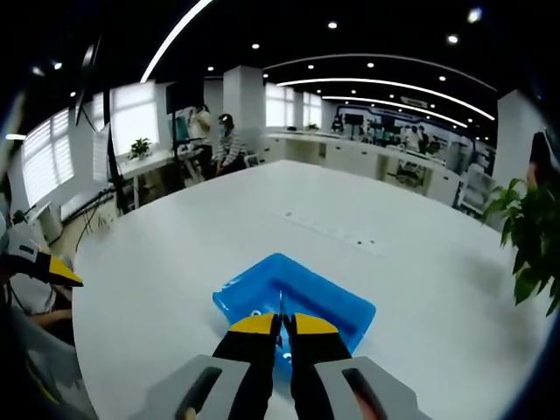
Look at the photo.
<question>How much distance lies between the surface at (389,265) and the surface at (383,166), point to point, in cm? Return JSON.</question>
<answer>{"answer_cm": 271.7}</answer>
<question>Report the point-to-point distance between the surface at (178,299) and the surface at (311,158). Use cm. Return JSON.</question>
<answer>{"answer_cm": 376.8}</answer>
<question>Need the camera-distance difference: the surface at (311,158) minus the surface at (383,166). Use cm. Return JSON.</question>
<answer>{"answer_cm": 116.4}</answer>
<question>Depth reading at the surface at (320,103), in cm? Return JSON.</question>
<answer>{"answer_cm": 510.0}</answer>
<question>How far is the surface at (389,265) from me, looking through this camera, in cm? Return JSON.</question>
<answer>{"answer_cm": 32.4}</answer>
